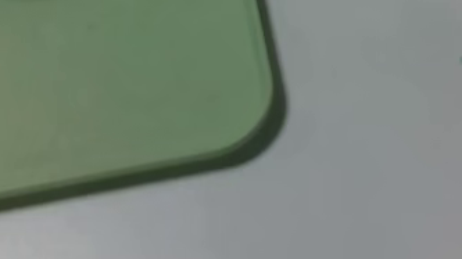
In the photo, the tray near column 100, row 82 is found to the left of the gripper.
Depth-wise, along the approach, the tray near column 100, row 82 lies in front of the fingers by 25.3cm.
